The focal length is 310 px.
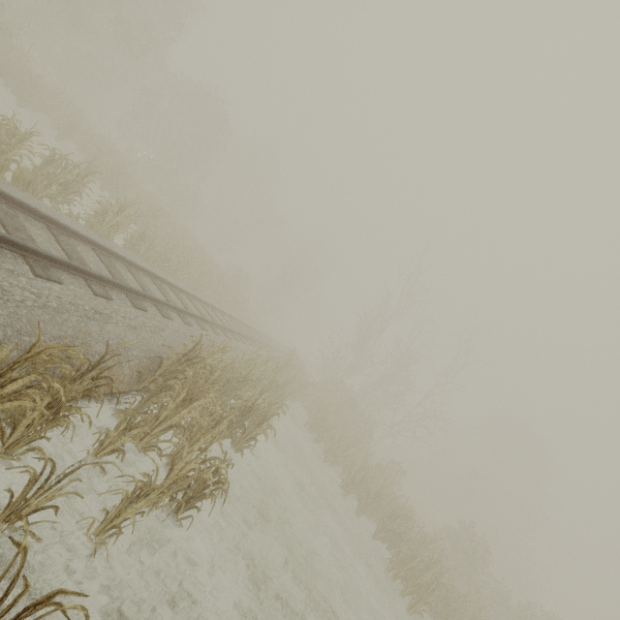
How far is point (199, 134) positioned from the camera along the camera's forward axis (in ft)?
91.0

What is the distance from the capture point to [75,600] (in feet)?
10.9

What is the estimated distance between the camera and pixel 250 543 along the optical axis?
639 cm

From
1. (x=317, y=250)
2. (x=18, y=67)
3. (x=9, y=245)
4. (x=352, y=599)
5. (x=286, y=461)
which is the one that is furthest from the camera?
(x=317, y=250)

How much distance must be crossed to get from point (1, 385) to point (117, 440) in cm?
191

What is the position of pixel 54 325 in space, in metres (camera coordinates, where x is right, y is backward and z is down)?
(-3.85, -4.68, 0.24)

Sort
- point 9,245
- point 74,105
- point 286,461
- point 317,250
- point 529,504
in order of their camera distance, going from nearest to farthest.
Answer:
point 9,245 → point 286,461 → point 74,105 → point 529,504 → point 317,250

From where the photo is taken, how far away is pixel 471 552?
20.3 metres

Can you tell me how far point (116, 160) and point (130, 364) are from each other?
64.9 ft

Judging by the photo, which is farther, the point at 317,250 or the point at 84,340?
the point at 317,250

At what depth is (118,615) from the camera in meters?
3.54

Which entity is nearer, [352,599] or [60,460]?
[60,460]

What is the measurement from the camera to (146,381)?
20.7 feet

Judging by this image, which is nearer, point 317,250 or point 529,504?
point 529,504

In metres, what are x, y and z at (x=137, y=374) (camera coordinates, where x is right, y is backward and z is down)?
(-3.44, -6.17, 1.28)

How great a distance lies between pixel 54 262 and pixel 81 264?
1.01 meters

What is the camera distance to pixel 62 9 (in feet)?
60.2

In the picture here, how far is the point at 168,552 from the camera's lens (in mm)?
4668

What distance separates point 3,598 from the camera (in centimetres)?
179

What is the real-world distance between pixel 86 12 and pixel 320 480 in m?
28.4
